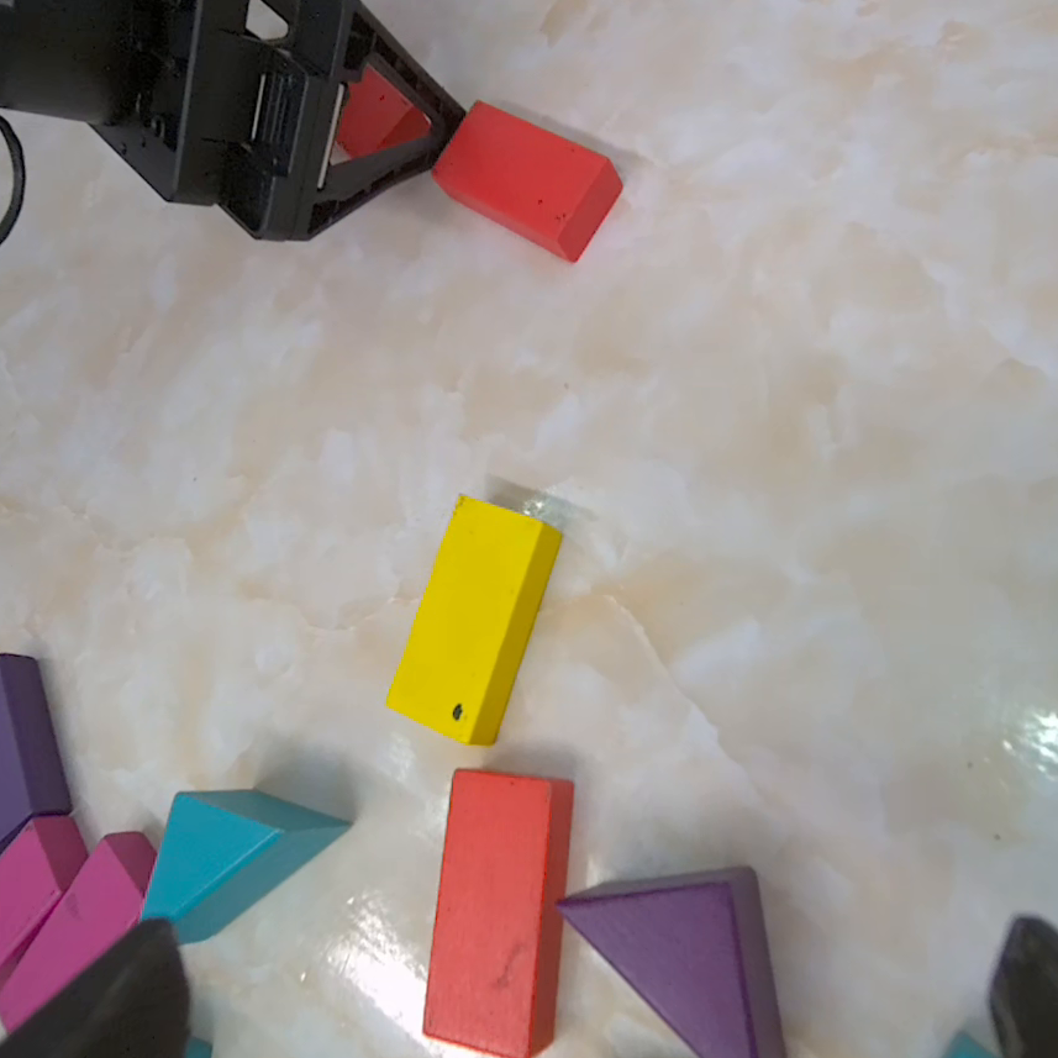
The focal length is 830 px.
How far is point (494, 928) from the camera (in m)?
0.20
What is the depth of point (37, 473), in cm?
33.8
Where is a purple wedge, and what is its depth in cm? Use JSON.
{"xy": [693, 975], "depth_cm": 17.2}
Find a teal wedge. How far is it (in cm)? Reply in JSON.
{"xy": [231, 852], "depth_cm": 22.6}
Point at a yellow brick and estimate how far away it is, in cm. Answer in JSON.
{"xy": [473, 622], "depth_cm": 23.1}
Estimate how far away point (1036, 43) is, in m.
0.23
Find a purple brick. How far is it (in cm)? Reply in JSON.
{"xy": [8, 752], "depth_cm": 28.4}
